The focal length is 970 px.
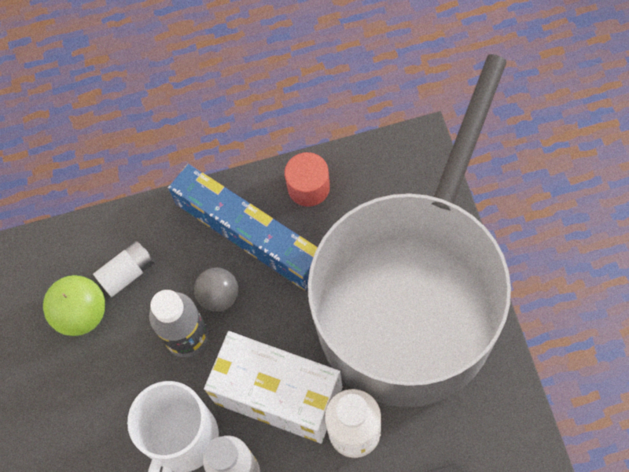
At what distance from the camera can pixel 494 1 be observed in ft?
6.967

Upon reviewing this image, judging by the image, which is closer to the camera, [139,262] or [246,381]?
[246,381]

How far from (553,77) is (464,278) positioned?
43.03 inches

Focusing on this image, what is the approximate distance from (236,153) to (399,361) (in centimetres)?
105.3

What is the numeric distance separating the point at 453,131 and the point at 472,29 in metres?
0.253

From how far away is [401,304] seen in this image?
107.2 cm

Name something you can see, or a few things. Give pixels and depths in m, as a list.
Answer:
- cylinder [307,179]: 1.092 m
- pot [413,283]: 1.080 m
- battery [124,268]: 1.078 m
- bottle [178,323]: 0.985 m

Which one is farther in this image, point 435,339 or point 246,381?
point 435,339

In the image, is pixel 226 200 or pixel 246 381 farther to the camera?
pixel 226 200

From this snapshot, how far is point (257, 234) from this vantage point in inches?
41.86

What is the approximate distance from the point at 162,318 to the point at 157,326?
0.027 m

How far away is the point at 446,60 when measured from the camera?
6.813 ft

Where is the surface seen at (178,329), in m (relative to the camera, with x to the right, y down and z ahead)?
(-0.139, 0.095, 0.989)

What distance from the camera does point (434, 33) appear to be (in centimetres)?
210.3

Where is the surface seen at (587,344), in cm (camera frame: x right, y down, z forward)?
(51.5, 20.5, 182.9)

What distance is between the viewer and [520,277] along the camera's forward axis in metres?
1.887

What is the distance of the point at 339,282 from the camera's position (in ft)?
3.562

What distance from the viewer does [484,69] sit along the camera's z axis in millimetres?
1021
